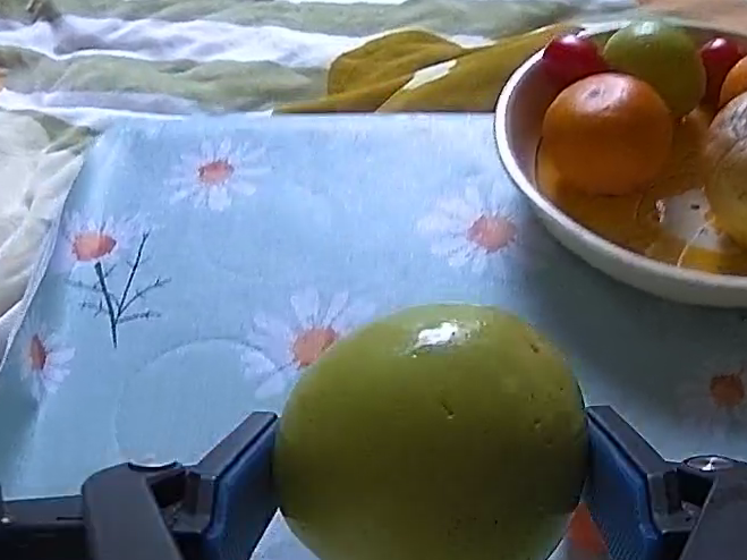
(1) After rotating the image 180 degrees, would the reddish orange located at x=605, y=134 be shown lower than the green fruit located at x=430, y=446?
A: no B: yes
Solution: B: yes
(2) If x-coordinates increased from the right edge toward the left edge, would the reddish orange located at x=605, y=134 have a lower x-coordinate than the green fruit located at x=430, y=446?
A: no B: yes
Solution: B: yes
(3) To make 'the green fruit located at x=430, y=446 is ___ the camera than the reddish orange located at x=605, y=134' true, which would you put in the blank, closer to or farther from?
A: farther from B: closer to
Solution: B: closer to
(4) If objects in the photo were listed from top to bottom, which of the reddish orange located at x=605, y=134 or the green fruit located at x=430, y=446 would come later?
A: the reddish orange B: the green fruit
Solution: B: the green fruit
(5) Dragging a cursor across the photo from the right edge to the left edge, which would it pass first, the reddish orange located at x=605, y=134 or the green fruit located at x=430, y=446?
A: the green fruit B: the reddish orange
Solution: B: the reddish orange
